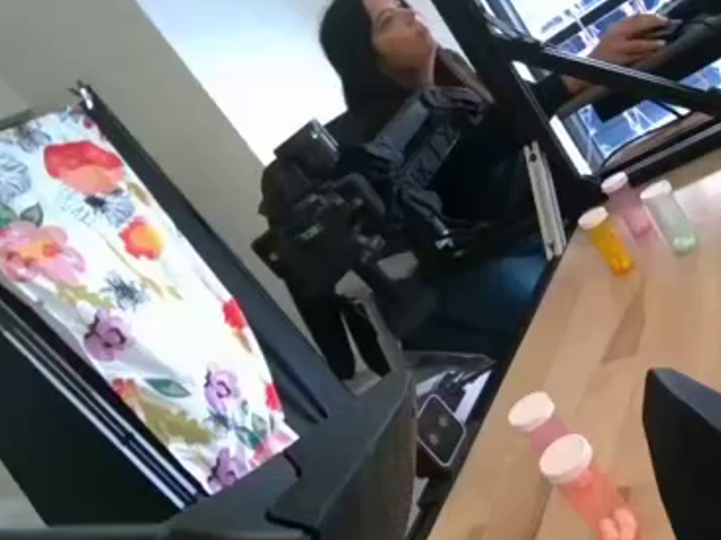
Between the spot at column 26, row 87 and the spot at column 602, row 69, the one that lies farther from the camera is the spot at column 26, row 87.
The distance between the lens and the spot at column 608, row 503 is 0.29 m.
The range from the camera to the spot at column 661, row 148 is 0.74 m.
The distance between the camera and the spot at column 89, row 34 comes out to 3.12 m.
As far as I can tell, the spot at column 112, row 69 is 3.16 m from the camera.
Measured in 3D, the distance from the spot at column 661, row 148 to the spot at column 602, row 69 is 0.13 m.
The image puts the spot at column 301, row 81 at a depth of 3.49 m.
